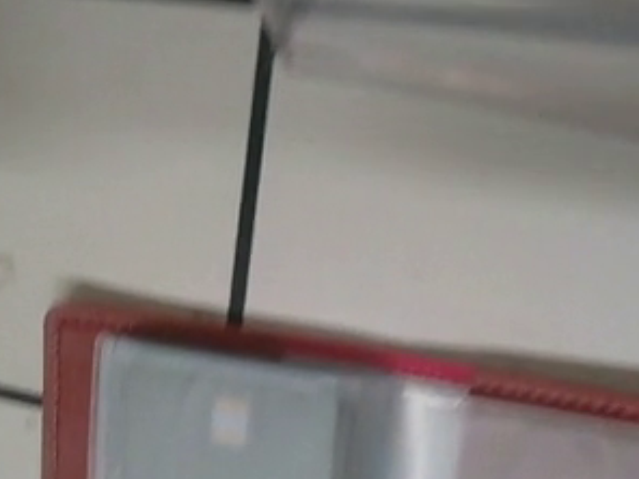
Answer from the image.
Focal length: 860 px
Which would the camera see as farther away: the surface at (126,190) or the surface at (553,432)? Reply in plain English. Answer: That would be the surface at (126,190).
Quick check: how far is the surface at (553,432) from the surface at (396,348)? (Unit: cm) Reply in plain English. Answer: About 3.8 cm, straight-line.
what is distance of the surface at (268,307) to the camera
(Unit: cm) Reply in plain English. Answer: I'd say 19.3 cm.
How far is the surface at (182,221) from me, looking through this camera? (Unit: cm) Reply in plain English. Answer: 19.7 cm, roughly.
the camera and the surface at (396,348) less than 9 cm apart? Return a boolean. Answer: False
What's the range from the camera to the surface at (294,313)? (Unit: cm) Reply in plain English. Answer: I'd say 19.2 cm.
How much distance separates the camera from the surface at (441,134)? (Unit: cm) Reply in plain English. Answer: 18.0 cm from the camera.
